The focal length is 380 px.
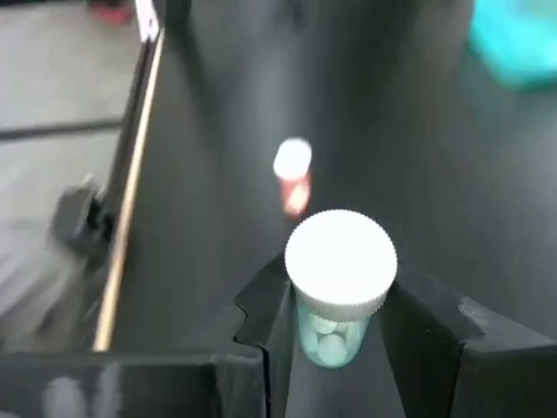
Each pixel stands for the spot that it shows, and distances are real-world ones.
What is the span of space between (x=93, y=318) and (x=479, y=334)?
0.312m

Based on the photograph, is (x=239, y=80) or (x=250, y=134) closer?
(x=250, y=134)

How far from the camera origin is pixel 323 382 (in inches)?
10.43

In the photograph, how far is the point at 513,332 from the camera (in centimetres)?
6.0

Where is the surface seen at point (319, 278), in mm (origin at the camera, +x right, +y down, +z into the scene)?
(9, 16, 85)

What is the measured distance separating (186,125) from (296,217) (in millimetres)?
171

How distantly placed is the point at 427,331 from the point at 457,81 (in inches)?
16.95

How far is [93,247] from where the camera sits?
311 millimetres

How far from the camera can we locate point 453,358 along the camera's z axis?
2.38 inches

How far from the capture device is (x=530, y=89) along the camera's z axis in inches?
15.91

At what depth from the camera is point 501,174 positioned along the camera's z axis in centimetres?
34.6

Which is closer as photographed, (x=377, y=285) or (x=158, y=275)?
(x=377, y=285)

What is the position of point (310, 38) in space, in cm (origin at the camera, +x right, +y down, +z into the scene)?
(4.2, -22.2, 49.1)

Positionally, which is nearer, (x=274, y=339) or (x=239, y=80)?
(x=274, y=339)

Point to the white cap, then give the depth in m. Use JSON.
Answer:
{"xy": [341, 260], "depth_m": 0.088}

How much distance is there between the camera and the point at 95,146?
5.232 ft

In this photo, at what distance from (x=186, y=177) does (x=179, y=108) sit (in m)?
0.102

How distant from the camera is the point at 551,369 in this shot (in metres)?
0.039

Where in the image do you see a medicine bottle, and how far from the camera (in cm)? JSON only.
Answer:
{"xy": [338, 292], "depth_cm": 8.3}
